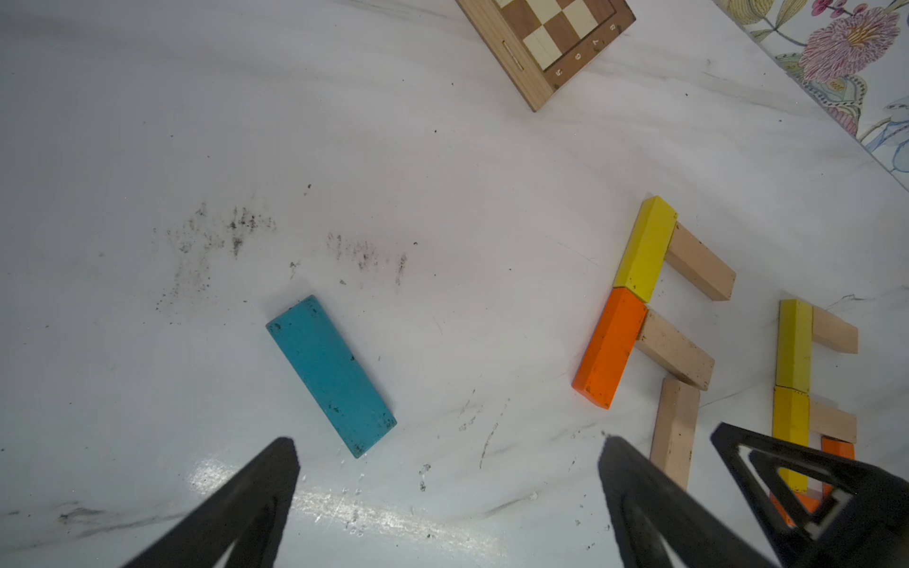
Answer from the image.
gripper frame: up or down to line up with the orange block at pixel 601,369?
Shift down.

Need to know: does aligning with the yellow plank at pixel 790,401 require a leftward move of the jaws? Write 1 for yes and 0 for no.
0

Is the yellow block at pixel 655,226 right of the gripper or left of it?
Easy: right.

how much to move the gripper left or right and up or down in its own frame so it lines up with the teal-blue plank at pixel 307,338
It's 8.1 cm left and 2.4 cm down.

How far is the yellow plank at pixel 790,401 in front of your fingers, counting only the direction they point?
17.1 cm ahead.

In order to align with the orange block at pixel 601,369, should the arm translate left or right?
My answer: right.

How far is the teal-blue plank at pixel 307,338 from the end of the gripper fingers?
12.1 cm away.

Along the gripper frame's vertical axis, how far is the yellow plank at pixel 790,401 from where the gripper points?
It's 16.2 cm down.

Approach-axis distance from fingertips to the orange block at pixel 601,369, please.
The orange block at pixel 601,369 is 12.8 cm ahead.

